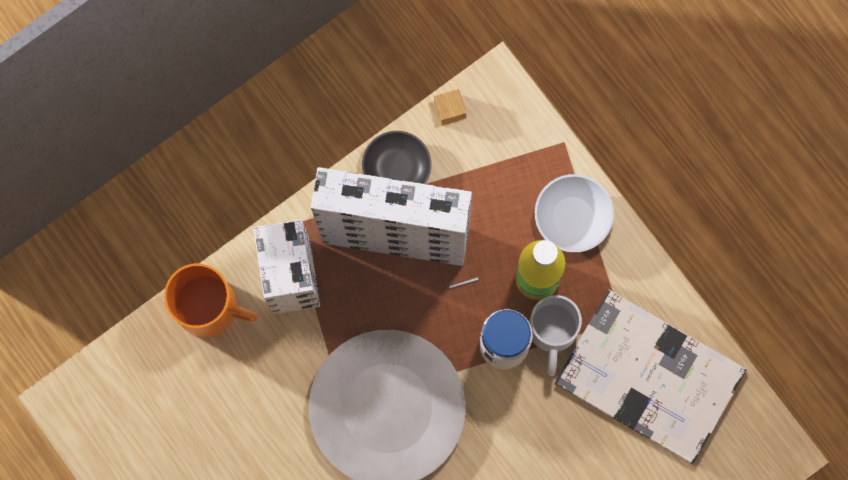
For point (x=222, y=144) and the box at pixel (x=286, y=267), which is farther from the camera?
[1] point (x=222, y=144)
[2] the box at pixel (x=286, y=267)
1
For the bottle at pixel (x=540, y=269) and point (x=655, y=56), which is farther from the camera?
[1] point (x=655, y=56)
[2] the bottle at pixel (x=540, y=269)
1
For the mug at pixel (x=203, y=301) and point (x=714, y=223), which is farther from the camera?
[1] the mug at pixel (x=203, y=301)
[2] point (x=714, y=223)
2
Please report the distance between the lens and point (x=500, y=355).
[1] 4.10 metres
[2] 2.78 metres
2
